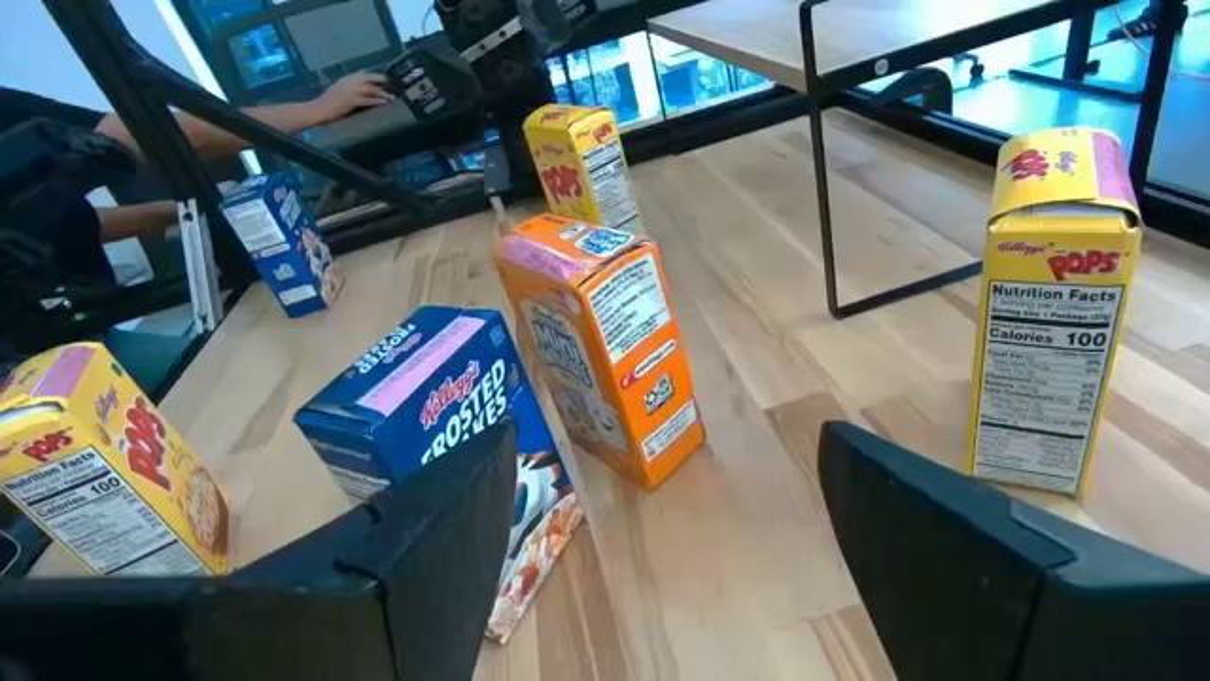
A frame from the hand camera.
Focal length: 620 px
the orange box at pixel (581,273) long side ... 13.5 centimeters
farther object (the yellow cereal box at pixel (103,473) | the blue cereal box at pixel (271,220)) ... The blue cereal box
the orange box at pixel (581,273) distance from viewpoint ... 24.6 centimeters
